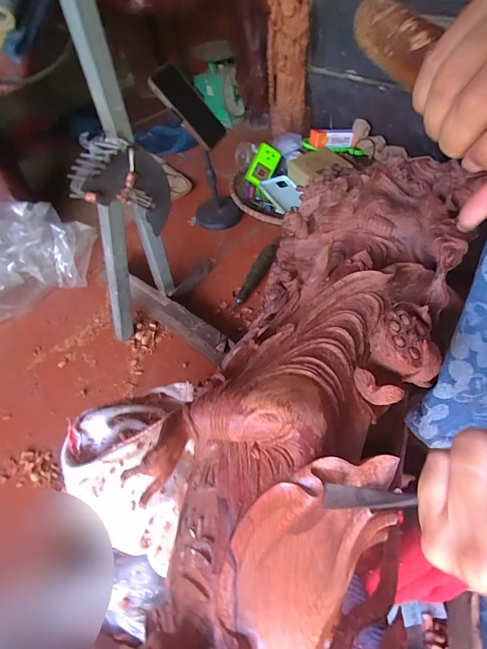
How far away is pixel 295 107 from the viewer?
0.96 m

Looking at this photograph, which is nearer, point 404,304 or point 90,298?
point 404,304

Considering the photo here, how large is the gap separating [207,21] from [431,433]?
1.10 m

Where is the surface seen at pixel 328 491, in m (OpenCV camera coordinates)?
(0.048, 0.094, 0.206)

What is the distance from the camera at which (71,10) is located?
1.115ft

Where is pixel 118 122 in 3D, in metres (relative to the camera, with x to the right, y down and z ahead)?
(-0.149, -0.241, 0.424)

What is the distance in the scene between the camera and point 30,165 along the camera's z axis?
111.6cm

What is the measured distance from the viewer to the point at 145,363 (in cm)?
63.5

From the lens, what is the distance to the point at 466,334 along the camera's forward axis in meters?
0.28

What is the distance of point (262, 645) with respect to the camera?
0.19 metres

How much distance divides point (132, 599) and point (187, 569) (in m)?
0.20

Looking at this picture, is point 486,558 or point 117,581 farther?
point 117,581

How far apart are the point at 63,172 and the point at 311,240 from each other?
101.6cm

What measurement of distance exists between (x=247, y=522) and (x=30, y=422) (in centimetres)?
50.7

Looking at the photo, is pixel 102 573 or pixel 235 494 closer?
pixel 235 494

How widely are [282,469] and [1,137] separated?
126.8cm

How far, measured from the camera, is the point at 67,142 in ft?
3.60

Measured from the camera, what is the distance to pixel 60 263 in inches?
28.81

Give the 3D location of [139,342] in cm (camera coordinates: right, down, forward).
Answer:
(-18.8, 3.1, 65.8)

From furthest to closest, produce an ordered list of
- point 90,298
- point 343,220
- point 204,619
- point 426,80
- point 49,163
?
point 49,163, point 90,298, point 343,220, point 204,619, point 426,80

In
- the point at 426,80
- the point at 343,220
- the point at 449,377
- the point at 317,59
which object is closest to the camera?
the point at 426,80

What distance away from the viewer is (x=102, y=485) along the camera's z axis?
1.209 feet

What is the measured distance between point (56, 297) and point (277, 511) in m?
0.69
